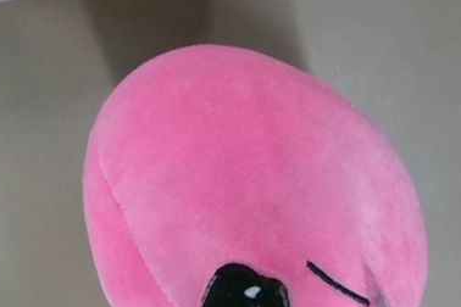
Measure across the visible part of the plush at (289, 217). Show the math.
Physical span ≈ 15.1 cm
Opposite edges: (110, 304), (401, 164)
Apparent span = √((401 − 110)² + (304 − 164)²) = 323 px
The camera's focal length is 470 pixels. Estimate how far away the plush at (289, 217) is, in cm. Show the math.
Depth = focal length × physical span / apparent span = 470 × 15.1 / 323 = 22.0 cm
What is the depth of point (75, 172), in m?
0.46
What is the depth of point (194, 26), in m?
0.41
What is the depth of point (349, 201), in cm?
20.3
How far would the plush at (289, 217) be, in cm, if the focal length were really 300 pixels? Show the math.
Depth = focal length × physical span / apparent span = 300 × 15.1 / 323 = 14.0 cm
